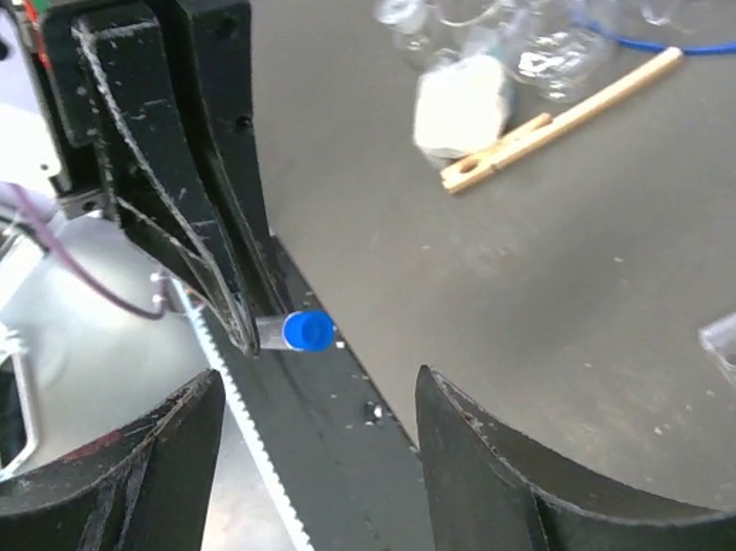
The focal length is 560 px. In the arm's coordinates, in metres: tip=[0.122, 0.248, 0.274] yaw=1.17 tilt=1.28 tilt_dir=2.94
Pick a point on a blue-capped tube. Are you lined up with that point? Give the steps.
Blue-capped tube: at (303, 330)
Going straight down, the gripper lands at: (544, 454)
Gap right in the image ≈ -0.018 m
Gap up in the image ≈ 0.022 m
Image right, in the arm's axes = (cos(yaw), sin(yaw)) = (cos(1.17), sin(1.17)) = (0.390, 0.921)
Image up, in the arm's axes = (-sin(yaw), cos(yaw)) = (-0.921, 0.390)
Move = gap right · image right + gap up · image up = -0.018 · (0.390, 0.921) + 0.022 · (-0.921, 0.390) = (-0.027, -0.008) m
Goal = tip + move = (0.122, 0.248) + (-0.027, -0.008) = (0.095, 0.240) m
Length of the move = √((-0.027)² + (-0.008)²) = 0.028 m
Lined up (within 0.02 m)? 0.028 ≥ 0.02, so no
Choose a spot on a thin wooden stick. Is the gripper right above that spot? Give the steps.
Thin wooden stick: at (667, 60)
Going straight down, the gripper lands at: (544, 454)
Gap right in the image ≈ 0.116 m
Gap up in the image ≈ 0.250 m
Image right, in the arm's axes = (cos(yaw), sin(yaw)) = (cos(1.17), sin(1.17)) = (0.390, 0.921)
Image up, in the arm's axes = (-sin(yaw), cos(yaw)) = (-0.921, 0.390)
Move = gap right · image right + gap up · image up = 0.116 · (0.390, 0.921) + 0.250 · (-0.921, 0.390) = (-0.185, 0.204) m
Goal = tip + move = (0.122, 0.248) + (-0.185, 0.204) = (-0.063, 0.452) m
Length of the move = √((-0.185)² + 0.204²) = 0.275 m
Lined up (within 0.02 m)? 0.275 ≥ 0.02, so no
